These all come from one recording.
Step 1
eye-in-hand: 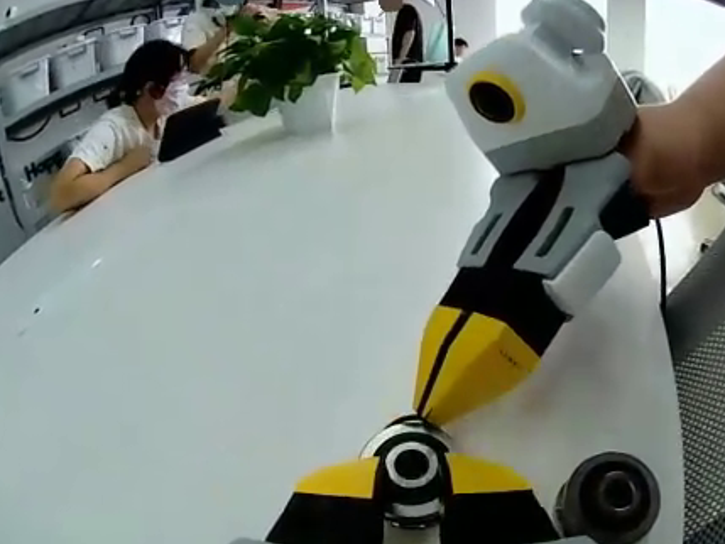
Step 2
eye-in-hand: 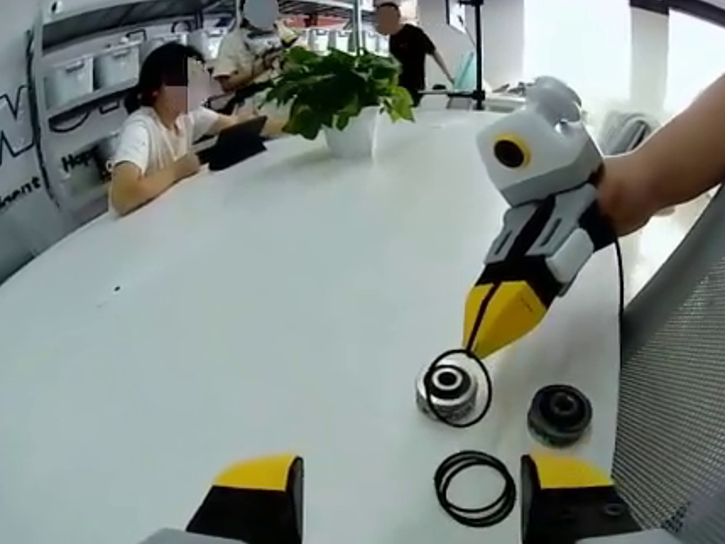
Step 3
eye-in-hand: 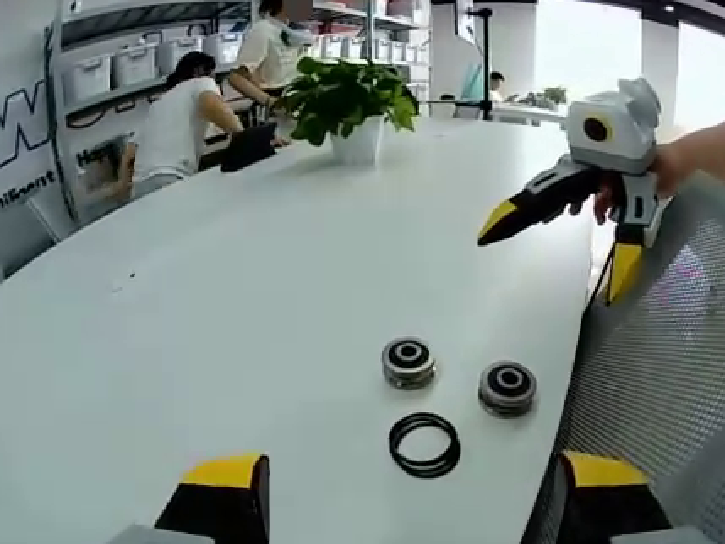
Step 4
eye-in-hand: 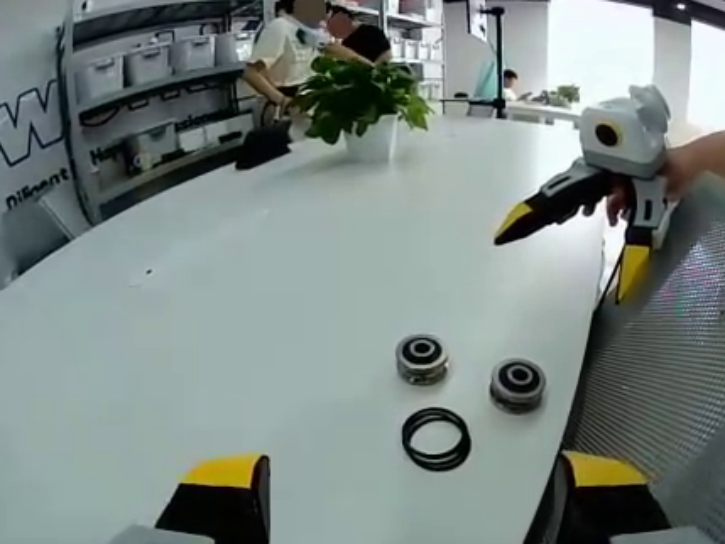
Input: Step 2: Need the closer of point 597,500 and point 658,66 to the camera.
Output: Point 597,500
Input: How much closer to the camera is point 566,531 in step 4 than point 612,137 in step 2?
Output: 65.1 centimeters
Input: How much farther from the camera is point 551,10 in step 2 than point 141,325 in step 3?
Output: 297.4 centimeters
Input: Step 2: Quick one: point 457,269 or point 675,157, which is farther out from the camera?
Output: Point 457,269
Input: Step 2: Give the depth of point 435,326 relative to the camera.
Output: 30.2 centimeters
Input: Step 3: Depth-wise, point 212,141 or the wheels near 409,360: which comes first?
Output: The wheels near 409,360
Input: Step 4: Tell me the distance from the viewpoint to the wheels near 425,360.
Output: 26.7 centimeters
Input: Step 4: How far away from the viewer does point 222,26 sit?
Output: 232.8 centimeters
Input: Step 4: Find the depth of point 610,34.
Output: 309.9 centimeters
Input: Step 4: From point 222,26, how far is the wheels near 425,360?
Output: 323.8 centimeters
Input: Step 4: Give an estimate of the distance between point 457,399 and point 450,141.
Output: 107.7 centimeters
